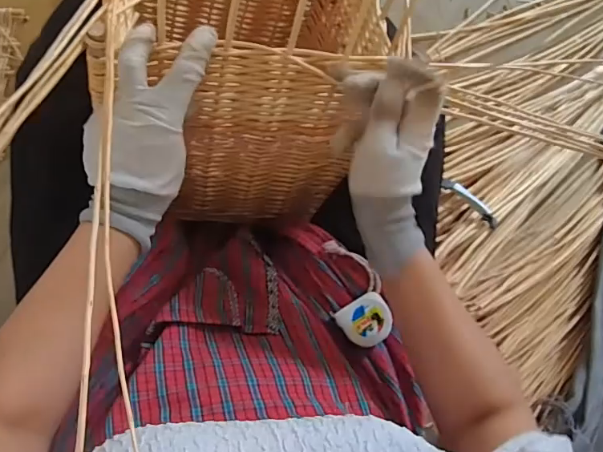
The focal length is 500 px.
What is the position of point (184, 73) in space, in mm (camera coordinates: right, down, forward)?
(-89, -119, 366)

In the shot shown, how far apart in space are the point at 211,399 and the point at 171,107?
0.24 metres

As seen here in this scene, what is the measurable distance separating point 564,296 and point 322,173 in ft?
2.42

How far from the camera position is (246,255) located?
53.2 centimetres

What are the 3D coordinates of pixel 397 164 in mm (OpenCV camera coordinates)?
(78, -48, 391)

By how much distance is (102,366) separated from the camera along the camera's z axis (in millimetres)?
425

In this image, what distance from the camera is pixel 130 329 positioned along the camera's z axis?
44.4 cm

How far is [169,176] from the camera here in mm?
389

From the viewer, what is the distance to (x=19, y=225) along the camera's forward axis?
0.45 meters

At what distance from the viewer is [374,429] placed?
287 mm

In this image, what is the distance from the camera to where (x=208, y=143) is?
0.52 meters

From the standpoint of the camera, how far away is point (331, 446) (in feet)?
0.89

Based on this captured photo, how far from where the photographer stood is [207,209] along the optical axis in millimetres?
642

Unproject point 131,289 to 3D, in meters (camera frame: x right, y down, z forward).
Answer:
(-0.163, 0.064, 0.457)
